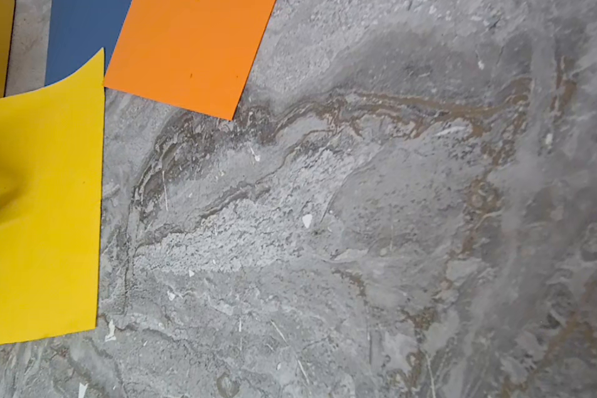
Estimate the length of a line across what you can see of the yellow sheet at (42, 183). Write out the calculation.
Actual size ≈ 21.1 cm
Endpoints: (42, 88), (42, 338)
Size in the image = 338 - 88 = 250 px
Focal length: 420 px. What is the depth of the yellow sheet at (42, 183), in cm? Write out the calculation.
Distance from the camera = focal length · actual size / size in the image = 420 · 21.1 / 250 = 35.4 cm
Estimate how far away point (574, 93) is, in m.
0.14
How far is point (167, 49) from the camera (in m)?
0.29
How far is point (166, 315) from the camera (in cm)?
24.9
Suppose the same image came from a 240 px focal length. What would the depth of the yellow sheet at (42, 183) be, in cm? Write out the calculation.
Distance from the camera = focal length · actual size / size in the image = 240 · 21.1 / 250 = 20.3 cm
